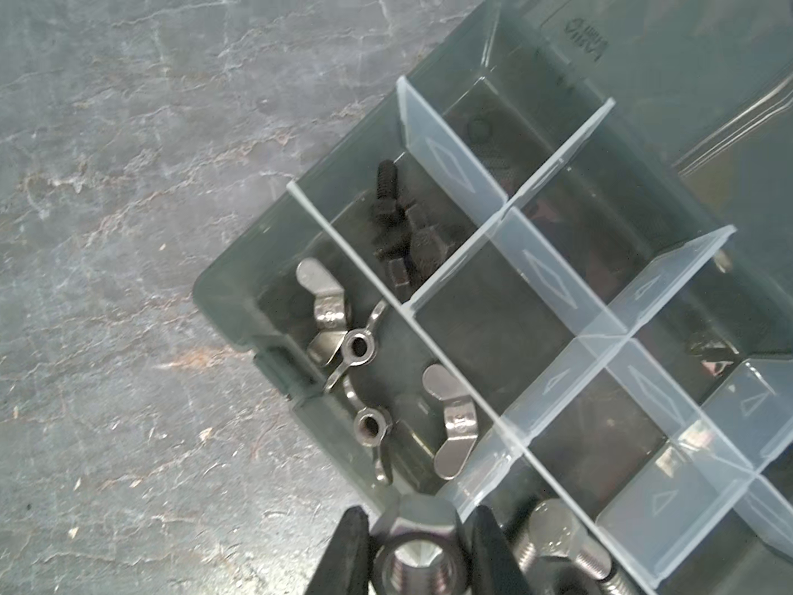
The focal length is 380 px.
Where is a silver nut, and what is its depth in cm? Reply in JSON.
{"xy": [420, 519], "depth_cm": 8.3}
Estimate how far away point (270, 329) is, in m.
0.214
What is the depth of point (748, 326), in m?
0.193
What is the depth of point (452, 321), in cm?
21.2
